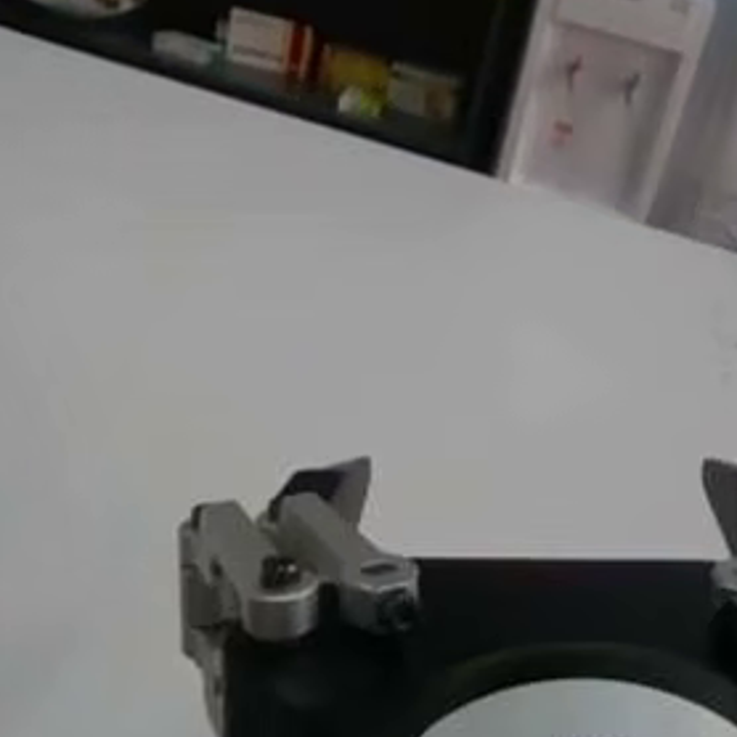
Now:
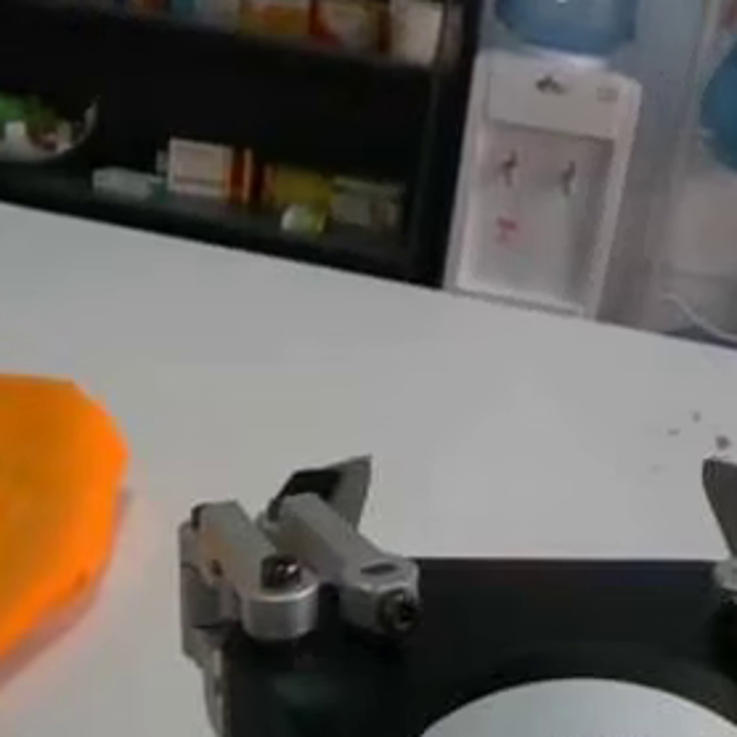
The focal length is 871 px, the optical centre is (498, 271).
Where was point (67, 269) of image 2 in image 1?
[157, 127]
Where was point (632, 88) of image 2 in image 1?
[706, 1]
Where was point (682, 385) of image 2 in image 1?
out of view
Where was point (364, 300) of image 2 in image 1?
[440, 188]
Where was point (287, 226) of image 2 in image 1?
[343, 108]
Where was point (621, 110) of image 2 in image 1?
[693, 22]
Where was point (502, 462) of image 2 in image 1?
[573, 356]
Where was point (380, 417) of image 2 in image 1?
[458, 301]
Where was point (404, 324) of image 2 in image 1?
[479, 215]
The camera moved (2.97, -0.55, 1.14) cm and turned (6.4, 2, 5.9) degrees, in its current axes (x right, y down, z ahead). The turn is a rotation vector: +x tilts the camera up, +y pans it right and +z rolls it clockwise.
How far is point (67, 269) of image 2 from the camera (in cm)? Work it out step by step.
Same point in image 1: (157, 127)
Lens distortion: small
With the camera's turn undone = (157, 127) rotated by (-6.4, -2, -5.9) degrees = (117, 261)
Parallax in x = 117 - 67 = 50 px
Pixels from centre = 117 - 498 = -381 px
Depth = (focal length * move right - pixels from centre * move ahead) / parallax = (871 * 2.97 - (-381) * 1.14) / 50 = (2586.87 - (-434.34)) / 50 = 3021.21 / 50 = 60.4 cm
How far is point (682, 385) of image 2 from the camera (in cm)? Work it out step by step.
Same point in image 1: out of view, so can't triangulate
Depth by eye ~ 58.6 cm
